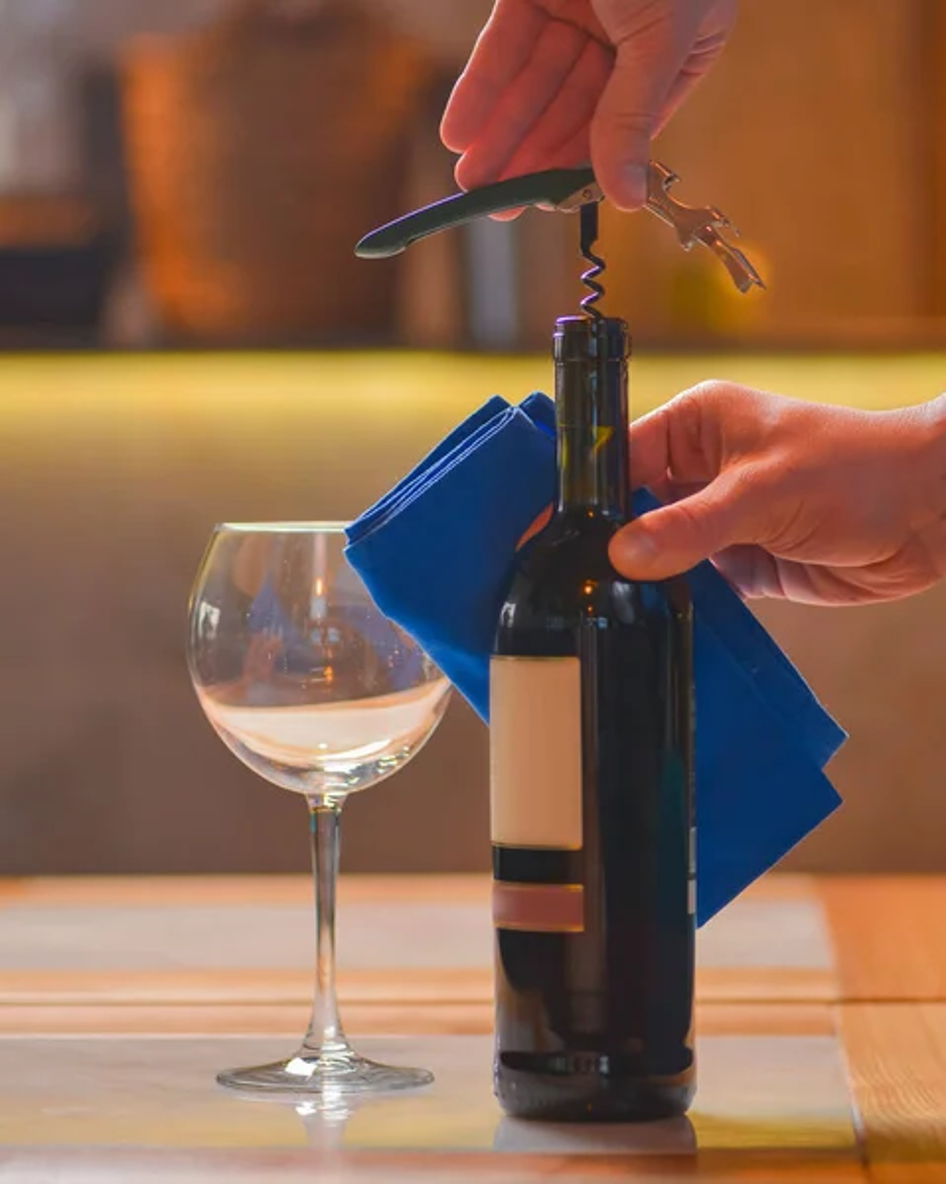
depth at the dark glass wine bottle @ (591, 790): 104.8 cm
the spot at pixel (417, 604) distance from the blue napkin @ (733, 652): 12.4 cm
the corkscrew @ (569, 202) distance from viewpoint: 113.1 cm
